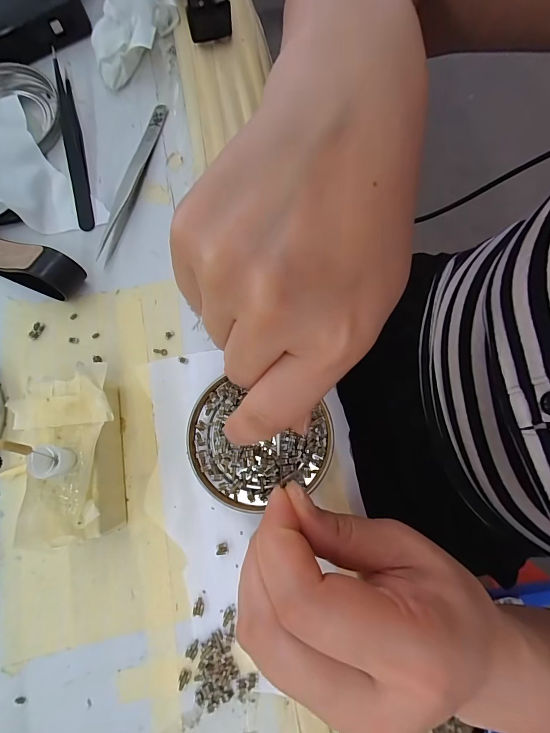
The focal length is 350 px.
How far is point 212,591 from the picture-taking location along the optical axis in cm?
18.7

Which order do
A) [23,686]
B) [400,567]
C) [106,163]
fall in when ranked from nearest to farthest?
[400,567] < [23,686] < [106,163]

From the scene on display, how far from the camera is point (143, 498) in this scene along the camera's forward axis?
19.5 cm

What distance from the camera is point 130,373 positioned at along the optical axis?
0.685 feet

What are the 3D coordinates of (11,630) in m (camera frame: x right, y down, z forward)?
(-0.141, 0.141, 0.181)

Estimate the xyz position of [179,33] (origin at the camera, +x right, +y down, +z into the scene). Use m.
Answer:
(-0.071, -0.247, 0.258)

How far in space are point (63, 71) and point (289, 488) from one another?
33.5 cm

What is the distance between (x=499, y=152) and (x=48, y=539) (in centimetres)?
48.4

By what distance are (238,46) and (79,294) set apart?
212 millimetres

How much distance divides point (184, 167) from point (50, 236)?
10.2cm

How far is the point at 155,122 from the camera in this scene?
0.804 feet

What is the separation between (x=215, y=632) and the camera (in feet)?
0.59

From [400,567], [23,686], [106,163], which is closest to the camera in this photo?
[400,567]

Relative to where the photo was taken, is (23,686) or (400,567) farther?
(23,686)

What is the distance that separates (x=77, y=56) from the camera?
0.26 metres

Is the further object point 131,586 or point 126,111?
point 126,111

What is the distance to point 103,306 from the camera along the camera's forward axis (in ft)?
0.72

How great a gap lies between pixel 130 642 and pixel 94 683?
25 millimetres

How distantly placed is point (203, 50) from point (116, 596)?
1.182ft

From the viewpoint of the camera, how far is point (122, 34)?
0.24 metres

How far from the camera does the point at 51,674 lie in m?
0.18

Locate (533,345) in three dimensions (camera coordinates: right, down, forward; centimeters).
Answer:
(13.7, -1.1, 18.9)

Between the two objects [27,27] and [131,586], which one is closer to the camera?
[131,586]
